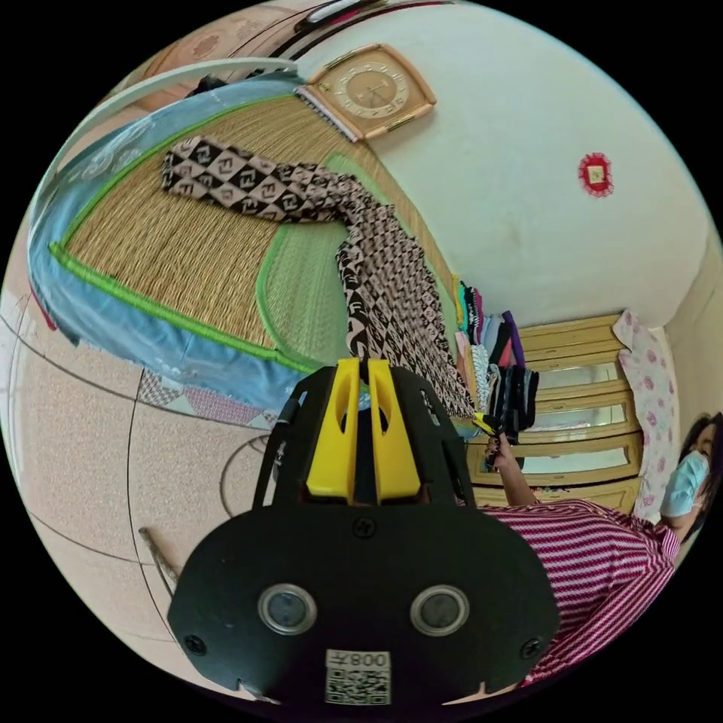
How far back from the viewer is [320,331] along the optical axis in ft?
1.195

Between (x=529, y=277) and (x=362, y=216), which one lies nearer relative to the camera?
(x=362, y=216)

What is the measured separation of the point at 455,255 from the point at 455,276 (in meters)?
0.204

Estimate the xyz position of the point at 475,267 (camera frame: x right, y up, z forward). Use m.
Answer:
(0.791, 0.728, 1.314)

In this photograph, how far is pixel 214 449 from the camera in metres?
0.658

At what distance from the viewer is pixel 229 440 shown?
71.2cm

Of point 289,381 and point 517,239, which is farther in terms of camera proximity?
point 517,239

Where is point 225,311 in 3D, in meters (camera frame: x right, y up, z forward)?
(-0.181, 0.075, 0.235)

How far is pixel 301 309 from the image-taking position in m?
0.339

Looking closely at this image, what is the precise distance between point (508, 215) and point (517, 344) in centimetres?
110.5

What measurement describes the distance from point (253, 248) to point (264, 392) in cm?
25.0

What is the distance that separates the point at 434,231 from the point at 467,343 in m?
0.710

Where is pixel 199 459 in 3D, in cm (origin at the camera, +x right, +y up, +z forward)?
(-61.6, -33.6, 60.7)

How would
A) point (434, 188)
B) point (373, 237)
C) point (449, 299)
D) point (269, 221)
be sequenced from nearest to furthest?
point (269, 221), point (373, 237), point (434, 188), point (449, 299)

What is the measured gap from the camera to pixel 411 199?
91.6 cm

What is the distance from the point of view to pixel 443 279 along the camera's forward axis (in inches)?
47.36

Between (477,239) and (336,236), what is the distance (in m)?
1.134

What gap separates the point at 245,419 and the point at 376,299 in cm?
69.0

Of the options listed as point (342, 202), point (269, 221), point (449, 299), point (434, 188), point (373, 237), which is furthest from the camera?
point (449, 299)

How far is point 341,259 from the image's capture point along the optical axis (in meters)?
0.409

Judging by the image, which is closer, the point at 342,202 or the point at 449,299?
the point at 342,202

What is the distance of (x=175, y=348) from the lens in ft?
0.669

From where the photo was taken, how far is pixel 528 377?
4.468ft
